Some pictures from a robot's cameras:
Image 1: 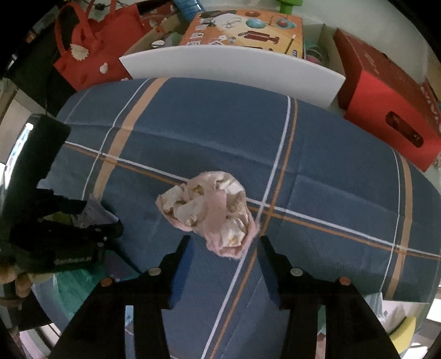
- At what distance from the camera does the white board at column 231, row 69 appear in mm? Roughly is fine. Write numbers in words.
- two hundred six millimetres
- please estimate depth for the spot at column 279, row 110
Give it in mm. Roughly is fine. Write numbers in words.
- one hundred eighty-five millimetres
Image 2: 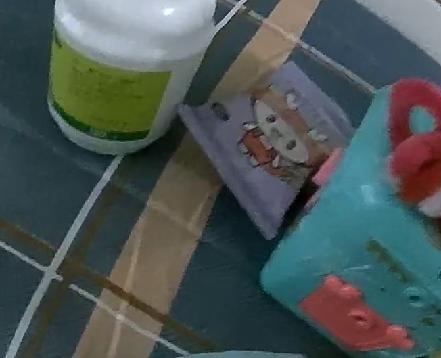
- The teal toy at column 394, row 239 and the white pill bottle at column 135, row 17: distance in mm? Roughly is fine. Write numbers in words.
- ninety-seven millimetres
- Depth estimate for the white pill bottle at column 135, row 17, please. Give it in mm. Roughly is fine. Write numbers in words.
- one hundred twenty millimetres
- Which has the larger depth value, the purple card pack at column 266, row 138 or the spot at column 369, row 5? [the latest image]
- the spot at column 369, row 5
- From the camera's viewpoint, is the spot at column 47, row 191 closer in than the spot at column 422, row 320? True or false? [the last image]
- false
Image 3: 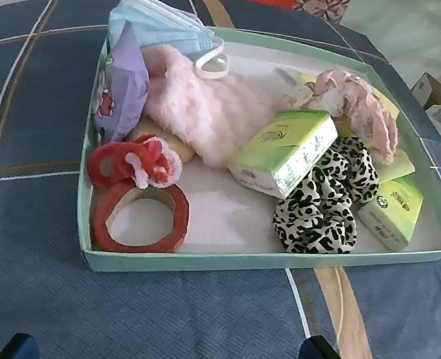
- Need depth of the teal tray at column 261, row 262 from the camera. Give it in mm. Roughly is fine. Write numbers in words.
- one hundred seventy-three millimetres
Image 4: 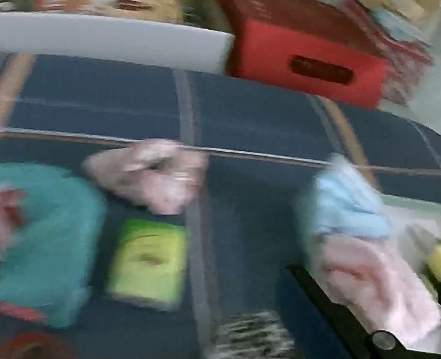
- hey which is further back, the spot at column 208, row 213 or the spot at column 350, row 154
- the spot at column 350, row 154
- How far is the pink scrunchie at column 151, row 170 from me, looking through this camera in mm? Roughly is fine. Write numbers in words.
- two hundred seventy-one millimetres
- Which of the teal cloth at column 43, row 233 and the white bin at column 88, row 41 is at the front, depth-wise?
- the teal cloth
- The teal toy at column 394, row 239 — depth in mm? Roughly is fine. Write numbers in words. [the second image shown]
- one hundred four millimetres
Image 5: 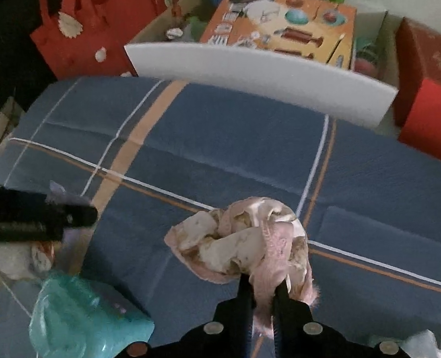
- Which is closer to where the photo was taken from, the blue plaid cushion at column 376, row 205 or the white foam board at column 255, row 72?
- the blue plaid cushion
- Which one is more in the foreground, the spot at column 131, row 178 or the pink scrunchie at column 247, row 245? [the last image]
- the pink scrunchie at column 247, row 245
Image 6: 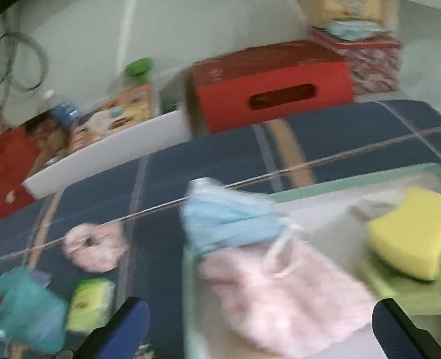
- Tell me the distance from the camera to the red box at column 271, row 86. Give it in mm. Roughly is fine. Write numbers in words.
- five hundred twenty-six millimetres
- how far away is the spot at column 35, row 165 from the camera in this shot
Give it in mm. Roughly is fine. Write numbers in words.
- five hundred seventy millimetres
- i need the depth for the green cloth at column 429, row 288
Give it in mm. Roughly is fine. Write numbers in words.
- one hundred fifty-seven millimetres
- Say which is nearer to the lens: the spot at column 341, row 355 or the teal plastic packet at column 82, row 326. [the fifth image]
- the spot at column 341, row 355
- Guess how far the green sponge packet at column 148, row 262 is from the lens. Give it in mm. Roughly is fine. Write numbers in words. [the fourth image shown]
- two hundred forty millimetres
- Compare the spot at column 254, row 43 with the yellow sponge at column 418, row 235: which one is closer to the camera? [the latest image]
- the yellow sponge at column 418, row 235
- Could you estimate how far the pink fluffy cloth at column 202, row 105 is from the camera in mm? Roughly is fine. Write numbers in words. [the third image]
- one hundred ninety-nine millimetres
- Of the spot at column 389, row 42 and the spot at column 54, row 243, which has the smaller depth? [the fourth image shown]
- the spot at column 54, row 243
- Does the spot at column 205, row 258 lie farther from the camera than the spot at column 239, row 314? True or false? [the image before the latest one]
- true
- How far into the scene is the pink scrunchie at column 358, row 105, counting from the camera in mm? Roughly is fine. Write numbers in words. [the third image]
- two hundred one millimetres
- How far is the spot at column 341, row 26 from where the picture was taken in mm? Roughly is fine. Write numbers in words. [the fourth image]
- six hundred seventy-four millimetres
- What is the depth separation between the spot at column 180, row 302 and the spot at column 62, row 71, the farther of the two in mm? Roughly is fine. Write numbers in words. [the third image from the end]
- one hundred twenty-seven millimetres
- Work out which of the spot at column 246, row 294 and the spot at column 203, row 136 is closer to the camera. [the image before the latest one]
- the spot at column 246, row 294
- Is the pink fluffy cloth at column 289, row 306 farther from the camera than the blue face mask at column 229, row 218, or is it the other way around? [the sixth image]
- the blue face mask
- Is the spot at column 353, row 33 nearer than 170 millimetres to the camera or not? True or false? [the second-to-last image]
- false
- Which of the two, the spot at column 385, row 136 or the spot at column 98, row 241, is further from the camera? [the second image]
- the spot at column 98, row 241
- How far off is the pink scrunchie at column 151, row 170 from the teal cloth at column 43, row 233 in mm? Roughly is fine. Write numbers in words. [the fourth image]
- one hundred twenty millimetres
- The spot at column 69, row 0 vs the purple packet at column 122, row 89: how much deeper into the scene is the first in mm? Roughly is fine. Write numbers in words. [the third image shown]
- one hundred ninety millimetres
